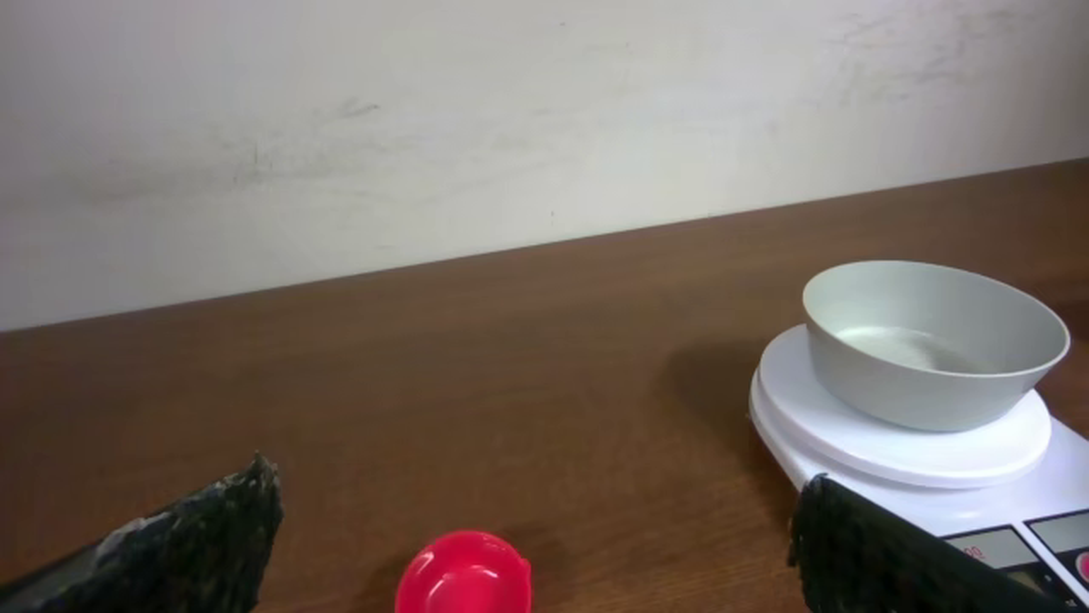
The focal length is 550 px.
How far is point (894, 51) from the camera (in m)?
0.619
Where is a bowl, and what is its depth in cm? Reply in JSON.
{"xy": [936, 343], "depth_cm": 33.3}
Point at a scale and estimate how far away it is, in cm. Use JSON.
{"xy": [984, 484], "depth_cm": 26.5}
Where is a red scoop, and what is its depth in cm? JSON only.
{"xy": [467, 576], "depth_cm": 25.8}
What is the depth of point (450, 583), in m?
0.256
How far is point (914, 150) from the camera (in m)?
0.683
